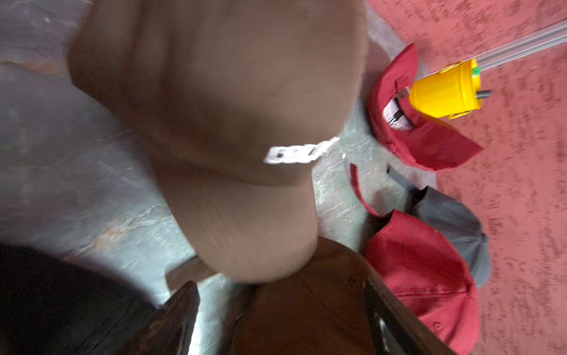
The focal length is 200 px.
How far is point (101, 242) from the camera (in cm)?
12.6
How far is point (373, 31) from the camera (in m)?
0.384
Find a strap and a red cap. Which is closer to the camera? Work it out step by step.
Strap: pixel (355, 182), depth ≈ 30.5 cm
Red cap: pixel (430, 147), depth ≈ 34.3 cm
Depths: 30.5 < 34.3
Answer: strap
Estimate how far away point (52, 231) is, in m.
0.113
